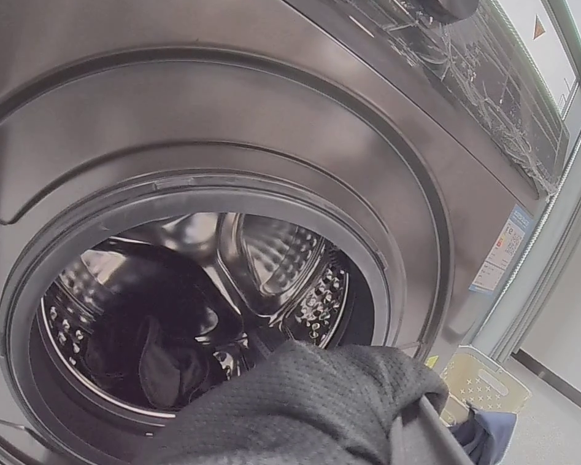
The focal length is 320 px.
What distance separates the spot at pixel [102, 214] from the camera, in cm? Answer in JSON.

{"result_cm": 16.8}

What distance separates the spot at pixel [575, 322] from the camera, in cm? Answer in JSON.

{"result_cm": 159.9}

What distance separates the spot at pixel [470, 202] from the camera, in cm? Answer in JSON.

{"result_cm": 25.3}

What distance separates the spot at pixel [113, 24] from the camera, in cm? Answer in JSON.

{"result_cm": 12.7}

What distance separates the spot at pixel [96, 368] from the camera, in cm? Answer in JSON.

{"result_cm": 41.1}

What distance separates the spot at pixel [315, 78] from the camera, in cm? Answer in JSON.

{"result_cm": 17.2}

